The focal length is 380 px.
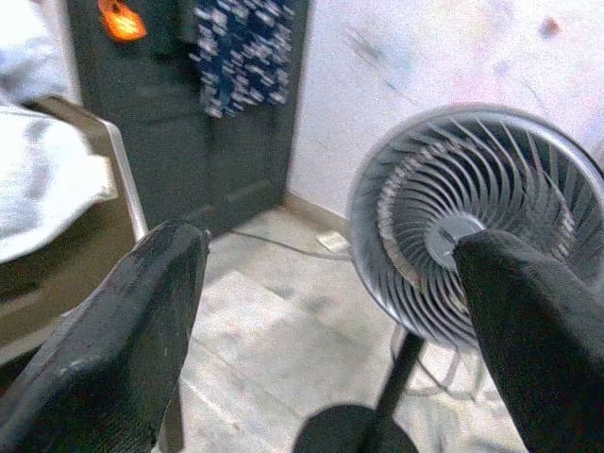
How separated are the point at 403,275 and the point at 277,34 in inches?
35.47

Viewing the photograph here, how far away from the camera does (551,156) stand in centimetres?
33.6

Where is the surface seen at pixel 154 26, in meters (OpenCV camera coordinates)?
(-0.336, -0.450, 0.861)

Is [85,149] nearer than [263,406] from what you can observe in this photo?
Yes

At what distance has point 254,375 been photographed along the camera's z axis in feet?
3.111

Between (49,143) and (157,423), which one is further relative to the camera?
(49,143)

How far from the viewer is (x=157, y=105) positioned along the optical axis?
955 millimetres

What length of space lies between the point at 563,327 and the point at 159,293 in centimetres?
6.8

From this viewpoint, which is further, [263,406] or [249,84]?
[249,84]

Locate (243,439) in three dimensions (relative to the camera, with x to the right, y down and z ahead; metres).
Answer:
(-0.128, 0.464, 0.827)

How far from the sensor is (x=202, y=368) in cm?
94.9

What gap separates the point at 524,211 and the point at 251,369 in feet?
2.574

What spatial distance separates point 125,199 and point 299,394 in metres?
0.676

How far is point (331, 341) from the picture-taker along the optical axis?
105.2 centimetres

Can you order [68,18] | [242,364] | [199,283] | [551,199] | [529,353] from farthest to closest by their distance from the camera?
1. [242,364]
2. [68,18]
3. [551,199]
4. [199,283]
5. [529,353]

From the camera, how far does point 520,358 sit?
73 millimetres

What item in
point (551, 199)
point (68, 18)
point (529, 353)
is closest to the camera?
point (529, 353)

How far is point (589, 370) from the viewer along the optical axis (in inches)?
2.29

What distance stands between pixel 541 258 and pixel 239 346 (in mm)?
1006

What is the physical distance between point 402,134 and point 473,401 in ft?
2.708

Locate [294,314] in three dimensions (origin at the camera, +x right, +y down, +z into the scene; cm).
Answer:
(-2.1, 26.2, 111.7)

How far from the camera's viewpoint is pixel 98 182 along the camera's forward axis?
385mm

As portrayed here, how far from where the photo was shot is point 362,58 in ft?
3.981
